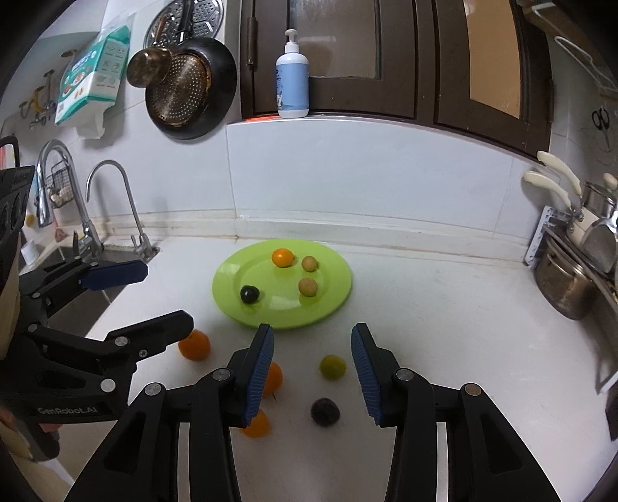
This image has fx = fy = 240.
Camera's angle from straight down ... 58°
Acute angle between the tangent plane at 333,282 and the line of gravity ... 71°
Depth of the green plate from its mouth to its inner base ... 0.6 inches
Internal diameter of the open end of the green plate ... 7.8 inches
